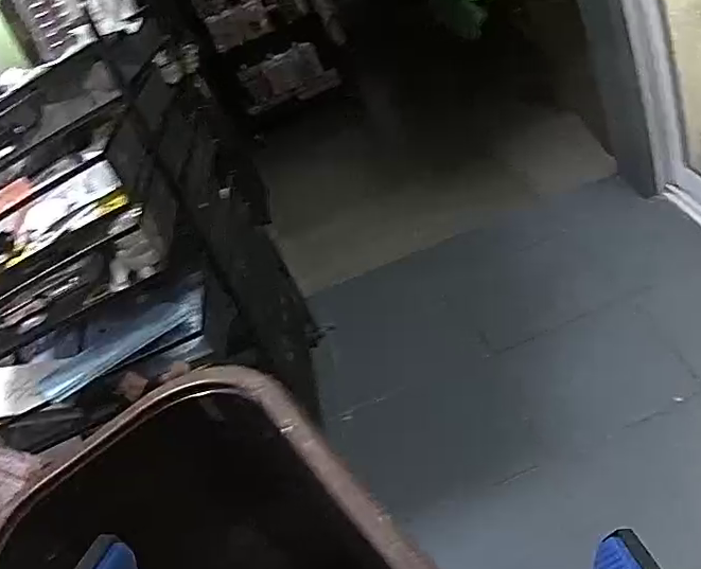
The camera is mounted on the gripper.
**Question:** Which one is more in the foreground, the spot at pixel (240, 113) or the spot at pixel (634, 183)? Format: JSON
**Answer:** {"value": "spot at pixel (634, 183)"}

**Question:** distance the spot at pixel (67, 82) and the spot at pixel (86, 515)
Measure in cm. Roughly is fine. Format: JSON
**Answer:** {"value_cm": 55}

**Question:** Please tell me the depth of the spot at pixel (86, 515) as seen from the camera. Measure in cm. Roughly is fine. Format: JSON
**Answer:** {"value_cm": 34}

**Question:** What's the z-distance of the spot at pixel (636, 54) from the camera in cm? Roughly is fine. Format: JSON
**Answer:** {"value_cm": 123}

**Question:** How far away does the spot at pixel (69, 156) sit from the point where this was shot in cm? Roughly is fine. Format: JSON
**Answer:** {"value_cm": 72}

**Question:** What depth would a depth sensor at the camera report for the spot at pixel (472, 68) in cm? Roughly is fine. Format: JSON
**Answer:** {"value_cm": 282}

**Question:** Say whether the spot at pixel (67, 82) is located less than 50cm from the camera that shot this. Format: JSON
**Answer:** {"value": false}

